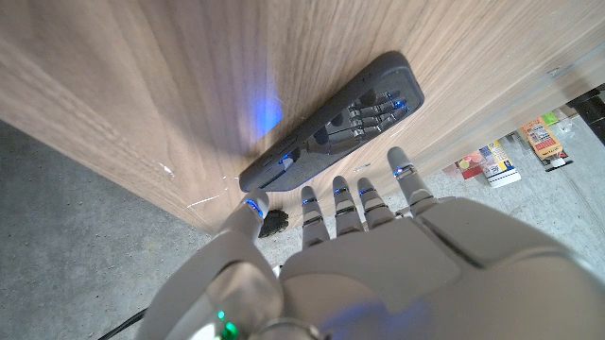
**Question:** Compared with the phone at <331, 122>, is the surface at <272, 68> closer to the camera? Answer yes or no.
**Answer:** Yes

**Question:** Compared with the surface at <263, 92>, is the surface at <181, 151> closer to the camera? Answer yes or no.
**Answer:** No

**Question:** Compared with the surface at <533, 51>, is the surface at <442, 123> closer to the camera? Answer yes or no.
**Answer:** No

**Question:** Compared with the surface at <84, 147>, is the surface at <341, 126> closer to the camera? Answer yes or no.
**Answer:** No

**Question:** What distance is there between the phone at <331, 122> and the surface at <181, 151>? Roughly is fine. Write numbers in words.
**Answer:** Four inches

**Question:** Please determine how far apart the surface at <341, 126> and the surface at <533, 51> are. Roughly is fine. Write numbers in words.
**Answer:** Seven inches

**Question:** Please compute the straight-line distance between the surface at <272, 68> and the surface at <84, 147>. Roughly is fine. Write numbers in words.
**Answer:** Four inches

